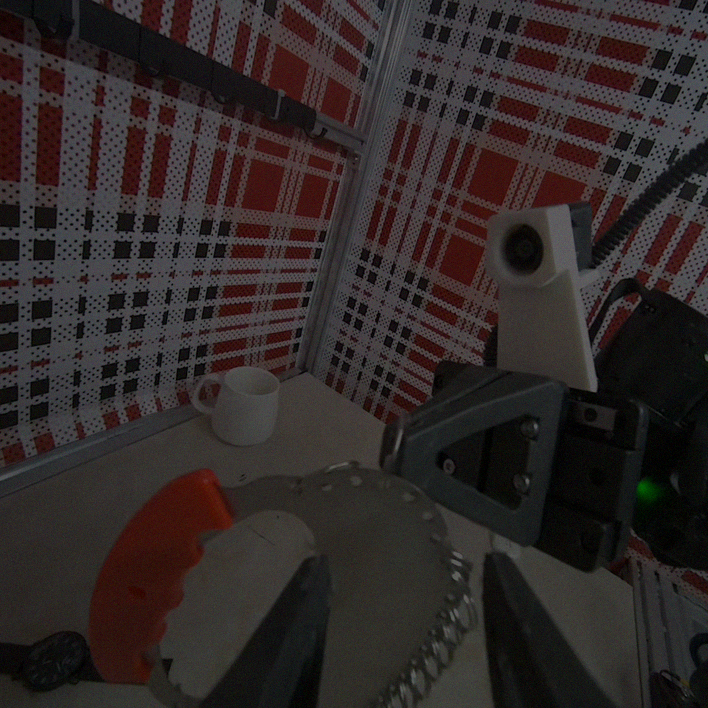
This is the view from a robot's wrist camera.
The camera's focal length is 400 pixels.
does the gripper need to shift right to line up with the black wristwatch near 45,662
nope

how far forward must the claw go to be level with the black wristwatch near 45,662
12.0cm

